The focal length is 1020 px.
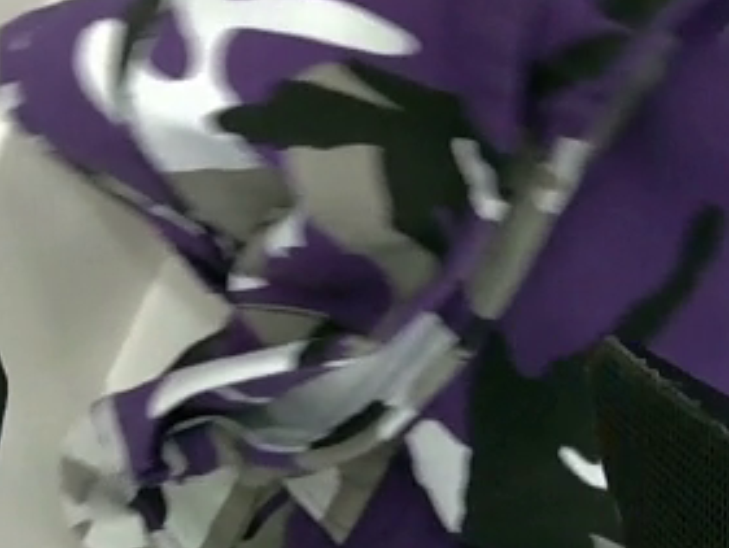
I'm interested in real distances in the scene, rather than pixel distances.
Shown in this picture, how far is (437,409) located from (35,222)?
0.228m

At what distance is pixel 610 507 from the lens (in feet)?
0.939

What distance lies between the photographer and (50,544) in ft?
1.528

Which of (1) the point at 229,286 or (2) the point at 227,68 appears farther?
(1) the point at 229,286

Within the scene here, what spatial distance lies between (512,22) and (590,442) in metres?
0.121

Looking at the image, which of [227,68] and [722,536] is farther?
[227,68]

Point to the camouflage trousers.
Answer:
(553,209)

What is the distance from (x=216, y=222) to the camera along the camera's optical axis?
1.085 ft

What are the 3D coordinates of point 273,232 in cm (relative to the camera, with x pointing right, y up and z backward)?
(-2.9, 1.3, -31.3)

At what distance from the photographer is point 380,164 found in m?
0.271

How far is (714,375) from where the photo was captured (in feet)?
0.885

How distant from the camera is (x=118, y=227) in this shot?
0.499 m

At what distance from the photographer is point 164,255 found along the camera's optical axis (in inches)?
21.40

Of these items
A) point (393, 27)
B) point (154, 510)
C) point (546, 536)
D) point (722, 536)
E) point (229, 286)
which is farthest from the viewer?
point (154, 510)

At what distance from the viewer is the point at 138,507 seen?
0.488 metres

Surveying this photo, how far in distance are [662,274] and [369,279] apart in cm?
8.1

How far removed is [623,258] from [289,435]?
0.123 meters

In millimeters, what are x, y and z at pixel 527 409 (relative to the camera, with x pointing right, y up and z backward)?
(46, -39, -299)

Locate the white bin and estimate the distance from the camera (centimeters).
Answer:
(22, 302), 47.3 centimeters
